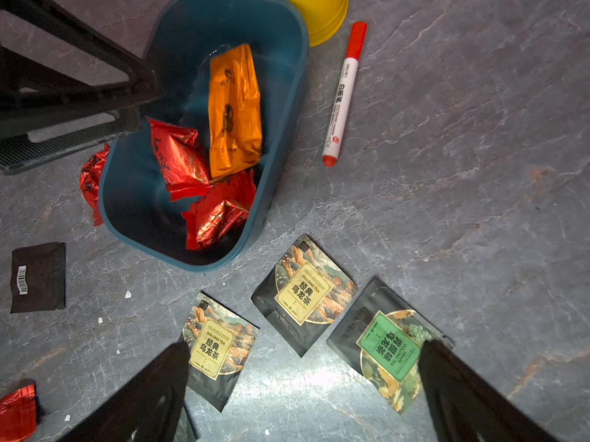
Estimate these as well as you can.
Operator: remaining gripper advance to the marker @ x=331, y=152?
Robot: about 0.192 m
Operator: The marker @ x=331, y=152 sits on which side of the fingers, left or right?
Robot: right
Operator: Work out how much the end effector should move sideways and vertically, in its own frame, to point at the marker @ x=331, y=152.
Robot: right by 0.029 m, then up by 0.028 m
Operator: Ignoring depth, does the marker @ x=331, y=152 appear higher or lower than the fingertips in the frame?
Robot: higher
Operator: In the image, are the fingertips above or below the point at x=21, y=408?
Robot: above
